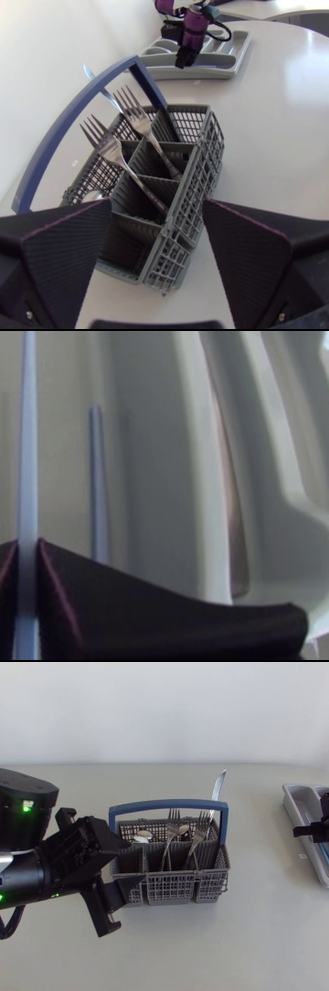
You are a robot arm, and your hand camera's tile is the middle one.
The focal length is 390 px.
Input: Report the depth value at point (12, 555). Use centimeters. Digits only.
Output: 8
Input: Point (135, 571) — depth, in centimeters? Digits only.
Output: 13
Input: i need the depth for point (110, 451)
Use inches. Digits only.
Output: 6
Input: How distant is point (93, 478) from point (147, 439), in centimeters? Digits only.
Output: 3
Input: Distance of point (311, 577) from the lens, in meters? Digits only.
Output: 0.14
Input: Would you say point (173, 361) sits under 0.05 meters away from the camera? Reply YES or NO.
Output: NO.
